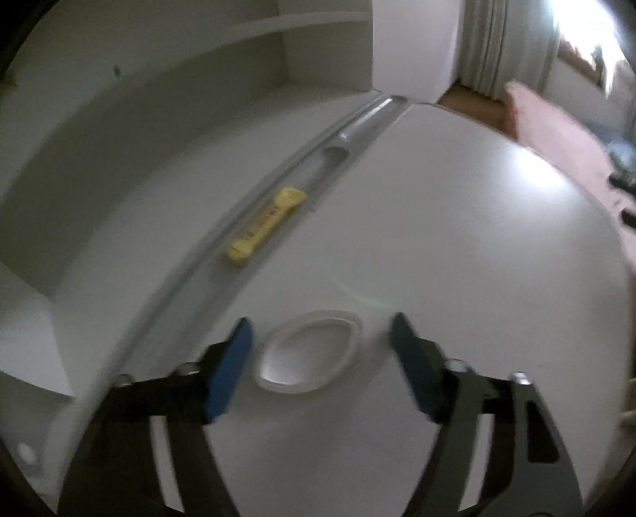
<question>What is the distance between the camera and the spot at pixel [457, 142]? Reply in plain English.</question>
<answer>That's 21.7 centimeters.</answer>
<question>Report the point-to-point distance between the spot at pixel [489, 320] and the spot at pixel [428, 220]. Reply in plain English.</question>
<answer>roughly 8.1 centimeters</answer>
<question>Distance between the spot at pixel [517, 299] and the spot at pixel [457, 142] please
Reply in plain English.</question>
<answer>Around 18.8 centimeters.</answer>
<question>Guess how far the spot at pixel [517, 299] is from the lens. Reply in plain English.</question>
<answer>It's 12.1 centimeters away.</answer>
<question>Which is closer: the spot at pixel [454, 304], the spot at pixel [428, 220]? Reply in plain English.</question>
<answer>The spot at pixel [454, 304], it seems.</answer>
